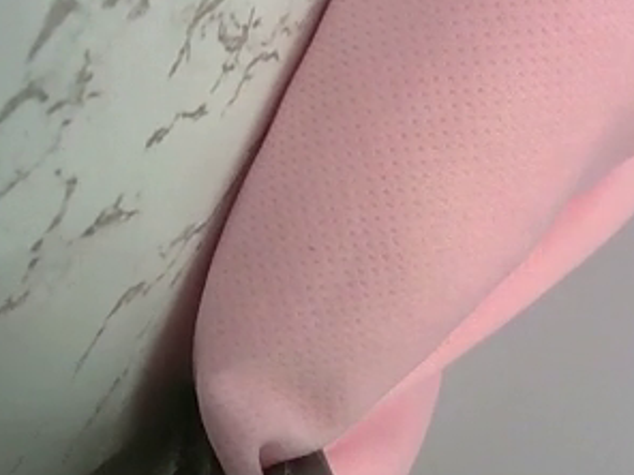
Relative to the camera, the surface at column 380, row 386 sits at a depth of 120 millimetres.
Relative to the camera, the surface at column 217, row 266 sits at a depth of 118 millimetres.
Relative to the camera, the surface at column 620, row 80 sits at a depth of 120 millimetres.
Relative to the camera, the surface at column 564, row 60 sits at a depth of 116 millimetres.
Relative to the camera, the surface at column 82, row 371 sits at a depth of 98 millimetres.
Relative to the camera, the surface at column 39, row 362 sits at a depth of 87 millimetres.
